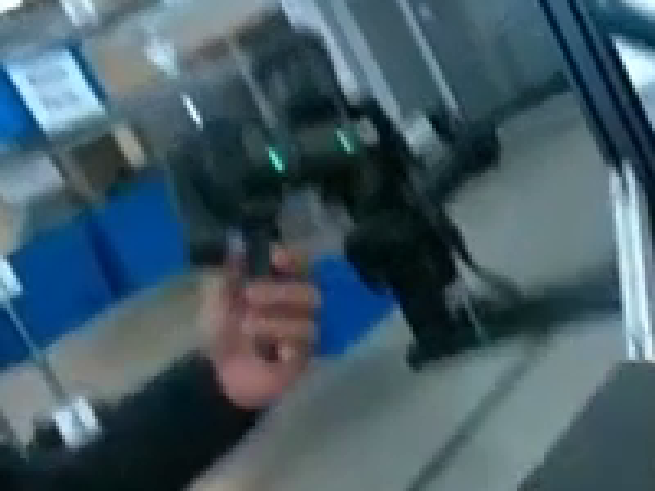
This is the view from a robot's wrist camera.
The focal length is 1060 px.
**distance from camera to the spot at (129, 31)? I need it in meters. Tell me briefly.**
Roughly 4.47 metres from the viewpoint.

**What is the depth value of the spot at (306, 109)? I need it in meters. Tell me briefly.**
Approximately 0.83 metres.

**Depth check: which is nearer the camera, the spot at (31, 342) or the spot at (646, 135)? Answer in a sentence.**
That's the spot at (646, 135).

**Is it the spot at (614, 171) or the spot at (31, 135) that's closer to the camera? Answer in a sentence.**
The spot at (614, 171) is closer.

**What's the depth to the spot at (73, 106)? I need it in meters. Tell me briefly.**
Somewhere near 4.05 metres.

**What is the distance between the spot at (614, 171) and the spot at (129, 31), measured point to point? I need it in meters. Tell me briefly.**
About 3.90 metres, straight-line.

